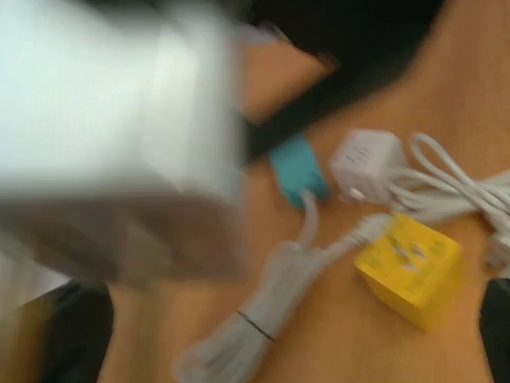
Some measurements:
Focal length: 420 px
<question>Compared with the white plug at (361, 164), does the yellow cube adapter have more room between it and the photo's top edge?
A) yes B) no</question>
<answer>A</answer>
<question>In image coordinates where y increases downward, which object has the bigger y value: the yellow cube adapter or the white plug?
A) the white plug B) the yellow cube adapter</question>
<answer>B</answer>
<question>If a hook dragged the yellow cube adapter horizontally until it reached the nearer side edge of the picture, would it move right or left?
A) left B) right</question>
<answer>B</answer>
